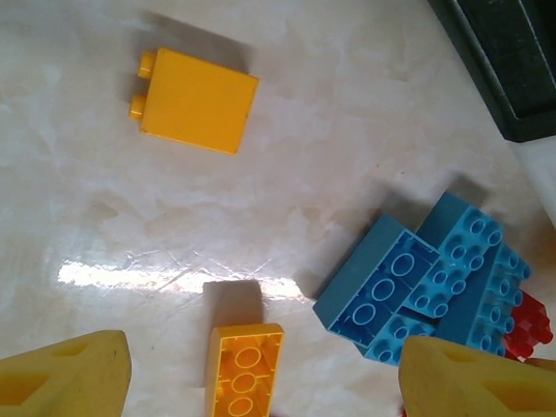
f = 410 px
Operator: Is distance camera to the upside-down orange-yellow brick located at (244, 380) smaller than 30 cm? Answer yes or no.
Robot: yes
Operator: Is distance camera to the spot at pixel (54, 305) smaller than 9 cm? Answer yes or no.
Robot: no
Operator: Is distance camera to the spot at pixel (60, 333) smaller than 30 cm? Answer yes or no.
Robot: yes
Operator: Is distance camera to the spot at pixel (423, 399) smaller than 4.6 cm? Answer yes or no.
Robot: no
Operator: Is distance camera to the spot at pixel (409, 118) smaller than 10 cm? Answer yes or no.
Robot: no
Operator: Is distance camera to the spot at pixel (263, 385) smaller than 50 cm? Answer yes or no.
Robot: yes
